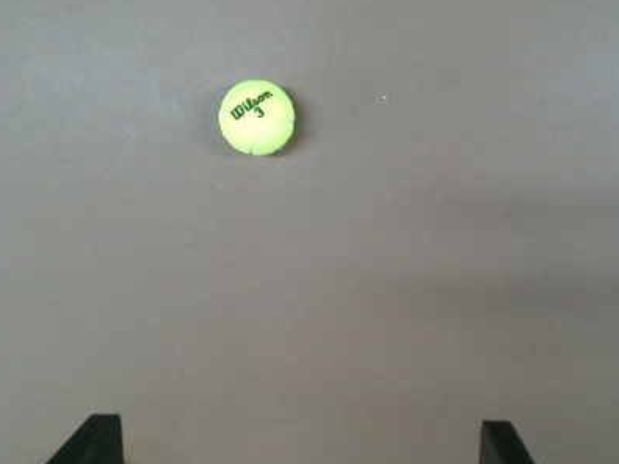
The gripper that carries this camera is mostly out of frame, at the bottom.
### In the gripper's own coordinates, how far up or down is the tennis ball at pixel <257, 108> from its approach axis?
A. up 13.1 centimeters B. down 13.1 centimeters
A.

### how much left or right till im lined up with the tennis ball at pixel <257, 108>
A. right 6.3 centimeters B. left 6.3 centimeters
B.

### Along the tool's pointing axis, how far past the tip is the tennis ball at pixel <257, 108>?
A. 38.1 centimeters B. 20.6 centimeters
A.

